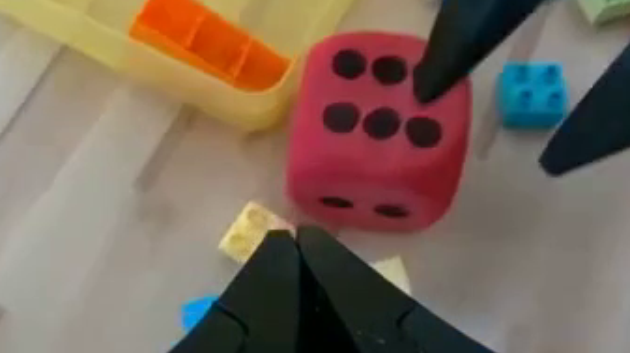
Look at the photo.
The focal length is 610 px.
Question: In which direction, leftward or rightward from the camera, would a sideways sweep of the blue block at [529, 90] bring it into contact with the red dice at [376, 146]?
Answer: leftward

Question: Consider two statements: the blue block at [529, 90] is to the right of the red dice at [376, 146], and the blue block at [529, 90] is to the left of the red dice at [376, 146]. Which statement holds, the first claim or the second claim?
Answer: the first claim

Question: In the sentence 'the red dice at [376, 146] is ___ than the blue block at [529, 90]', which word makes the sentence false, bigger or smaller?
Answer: smaller

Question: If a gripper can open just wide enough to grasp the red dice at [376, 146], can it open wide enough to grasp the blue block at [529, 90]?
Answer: yes

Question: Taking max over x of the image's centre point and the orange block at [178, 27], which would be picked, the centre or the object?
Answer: the centre

